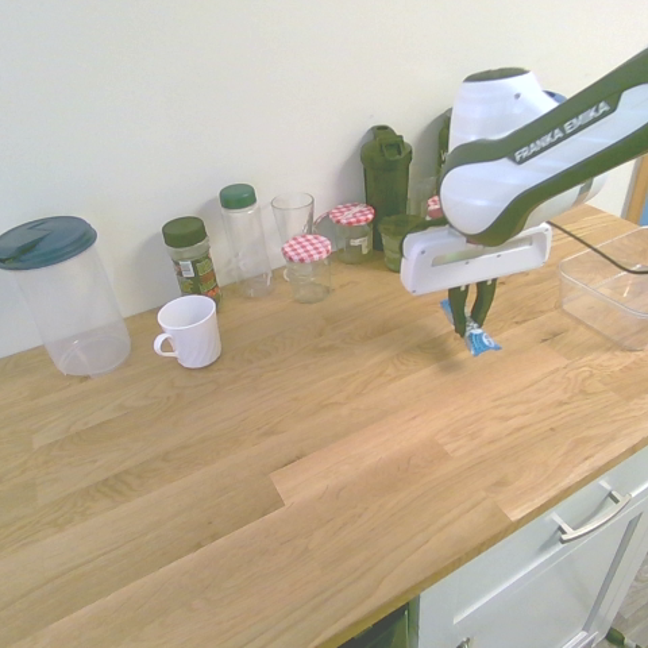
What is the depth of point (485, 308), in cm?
73.3
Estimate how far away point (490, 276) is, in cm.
69.1
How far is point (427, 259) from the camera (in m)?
0.647
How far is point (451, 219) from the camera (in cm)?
50.4
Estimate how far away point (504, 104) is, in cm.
53.2
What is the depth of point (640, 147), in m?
0.366
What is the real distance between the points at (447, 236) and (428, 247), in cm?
2.8
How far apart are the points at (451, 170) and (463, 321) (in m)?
0.292
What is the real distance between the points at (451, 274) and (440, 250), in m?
0.043
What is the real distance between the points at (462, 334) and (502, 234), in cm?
28.8
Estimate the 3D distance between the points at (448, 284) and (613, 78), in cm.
34.2
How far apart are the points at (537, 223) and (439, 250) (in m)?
0.159
